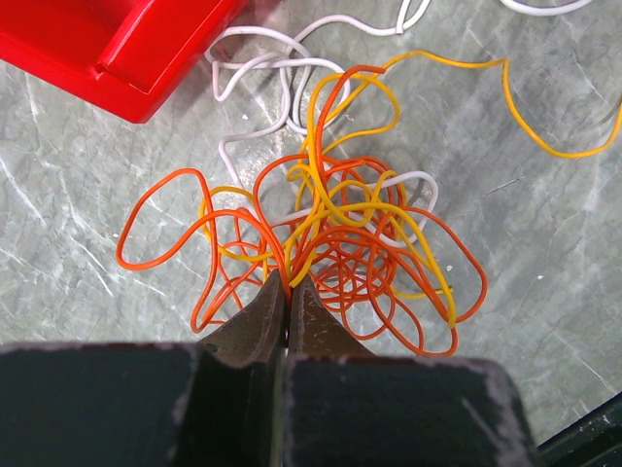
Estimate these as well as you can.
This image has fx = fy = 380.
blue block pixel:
Not found
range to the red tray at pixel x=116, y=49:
14cm
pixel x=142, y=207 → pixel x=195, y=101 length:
7cm
